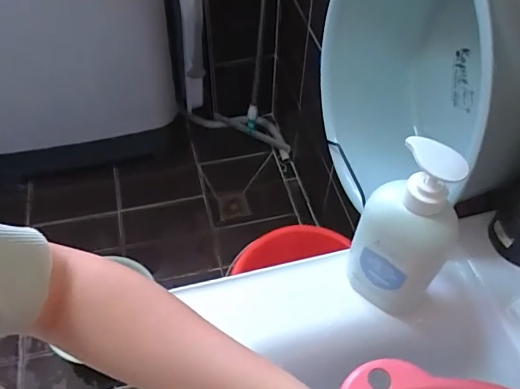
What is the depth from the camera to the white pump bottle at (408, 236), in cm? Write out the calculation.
Opposite edges: (449, 147), (371, 303)
Real span across the view ≈ 16.9 cm
Apparent span = √((449 − 371)² + (303 − 147)²) = 174 px
Focal length ≈ 470 px
Distance from the camera = focal length × real span ÷ apparent span = 470 × 16.9 ÷ 174 = 45.6 cm
